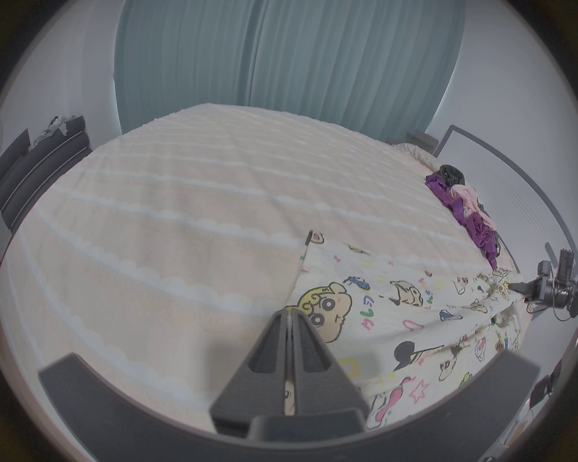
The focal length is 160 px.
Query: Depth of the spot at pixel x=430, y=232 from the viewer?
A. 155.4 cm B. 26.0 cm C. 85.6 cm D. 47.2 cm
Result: B
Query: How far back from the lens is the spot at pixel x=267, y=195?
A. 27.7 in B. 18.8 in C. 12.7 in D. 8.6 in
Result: D
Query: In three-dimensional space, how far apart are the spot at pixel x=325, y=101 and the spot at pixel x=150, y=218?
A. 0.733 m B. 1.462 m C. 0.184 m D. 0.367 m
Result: B
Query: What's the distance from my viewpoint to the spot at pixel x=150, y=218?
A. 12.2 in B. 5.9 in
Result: B
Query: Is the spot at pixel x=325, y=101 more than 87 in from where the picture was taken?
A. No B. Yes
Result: A
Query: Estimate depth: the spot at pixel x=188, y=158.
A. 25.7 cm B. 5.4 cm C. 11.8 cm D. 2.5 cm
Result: A
